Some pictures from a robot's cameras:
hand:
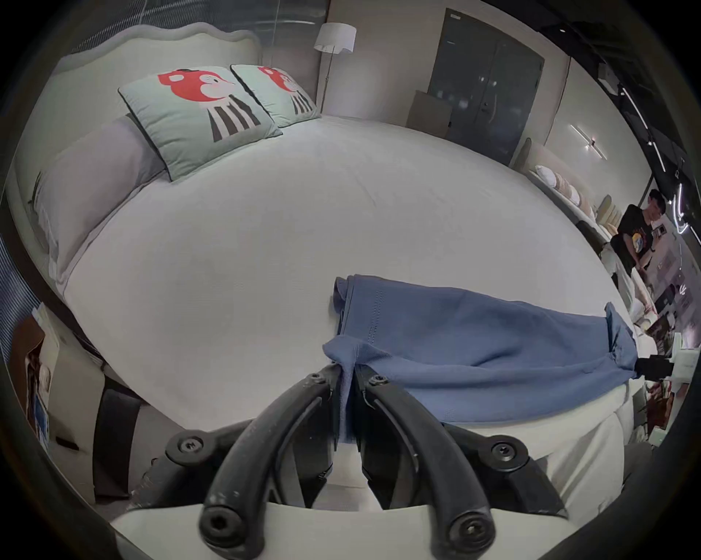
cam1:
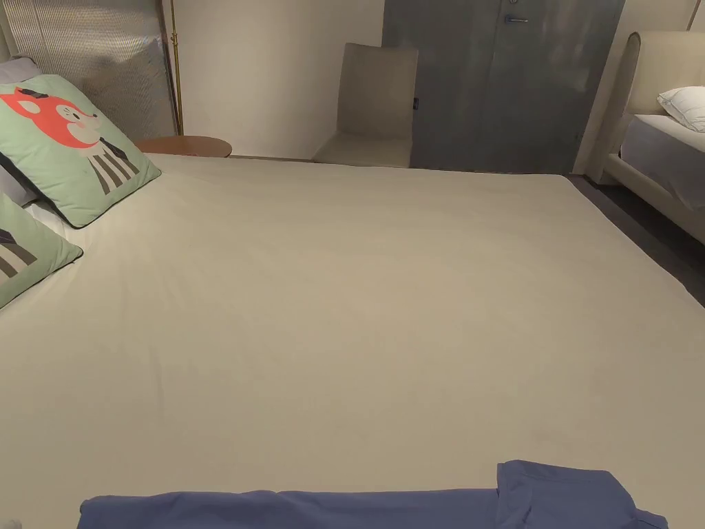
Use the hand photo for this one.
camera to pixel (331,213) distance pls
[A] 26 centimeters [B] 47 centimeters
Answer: [A] 26 centimeters
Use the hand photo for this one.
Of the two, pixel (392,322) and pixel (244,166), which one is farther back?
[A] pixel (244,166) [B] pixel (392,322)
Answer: [A] pixel (244,166)
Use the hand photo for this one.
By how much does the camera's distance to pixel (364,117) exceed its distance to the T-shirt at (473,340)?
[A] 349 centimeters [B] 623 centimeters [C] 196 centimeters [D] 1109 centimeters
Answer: [C] 196 centimeters
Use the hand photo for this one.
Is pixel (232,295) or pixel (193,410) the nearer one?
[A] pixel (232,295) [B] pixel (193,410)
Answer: [B] pixel (193,410)
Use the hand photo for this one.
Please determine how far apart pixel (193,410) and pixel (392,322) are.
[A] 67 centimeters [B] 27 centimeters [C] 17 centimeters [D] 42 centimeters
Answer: [C] 17 centimeters
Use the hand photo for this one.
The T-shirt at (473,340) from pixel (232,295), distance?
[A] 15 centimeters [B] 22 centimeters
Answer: [B] 22 centimeters
